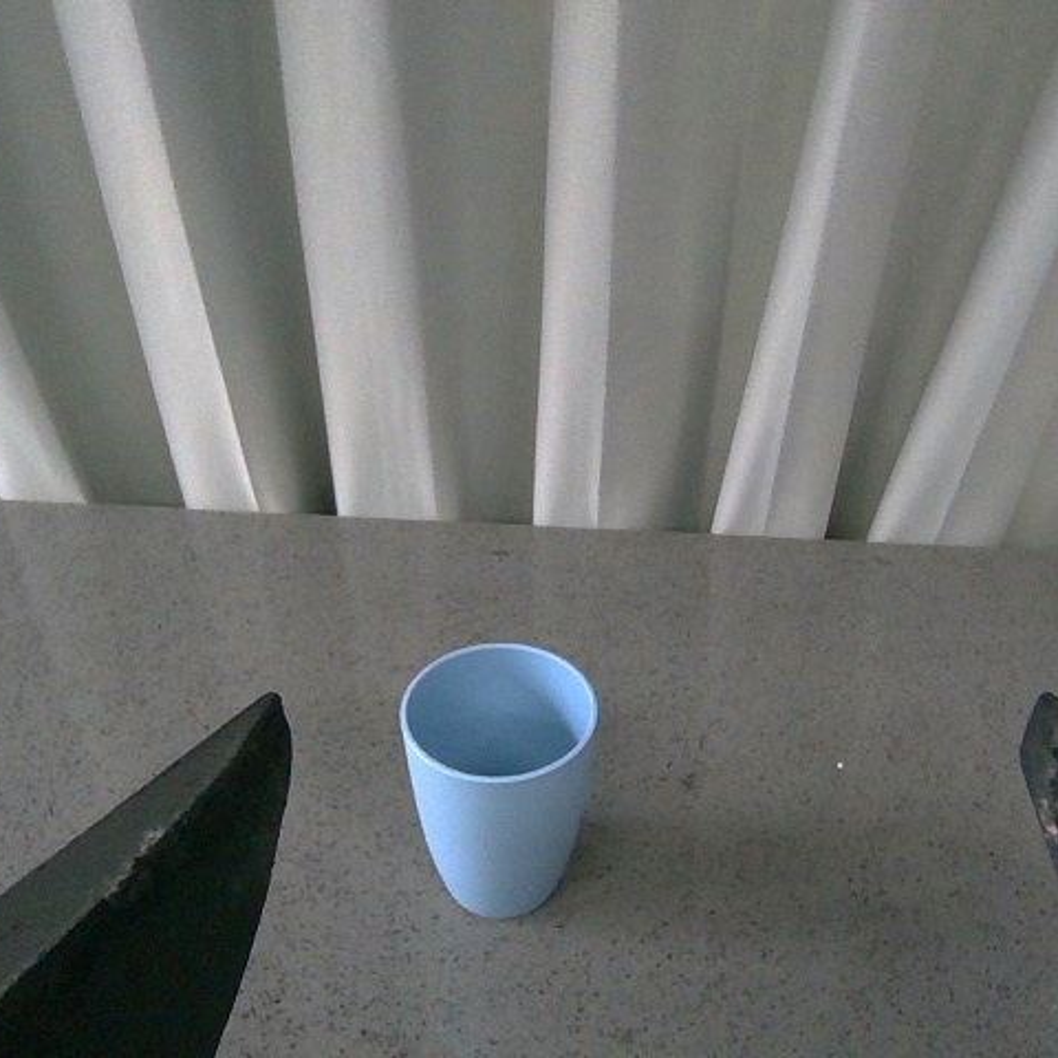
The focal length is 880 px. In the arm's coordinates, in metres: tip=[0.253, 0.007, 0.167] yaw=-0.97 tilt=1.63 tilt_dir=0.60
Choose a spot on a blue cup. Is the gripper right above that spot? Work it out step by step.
Blue cup: at (501, 715)
Spot straight below the gripper: below the image
Offset right in the image ≈ -0.032 m
Offset up in the image ≈ 0.241 m
Image right, in the arm's axes = (cos(yaw), sin(yaw)) = (cos(-0.97), sin(-0.97)) = (0.565, -0.825)
Image up, in the arm's axes = (-sin(yaw), cos(yaw)) = (0.825, 0.565)
Move = offset right × image right + offset up × image up = -0.032 × (0.565, -0.825) + 0.241 × (0.825, 0.565) = (0.181, 0.163) m
Target = tip + move = (0.253, 0.007) + (0.181, 0.163) = (0.434, 0.170) m
Distance to move = √(0.181² + 0.163²) = 0.244 m
Lined up (within 0.02 m)? 0.244 ≥ 0.02, so no
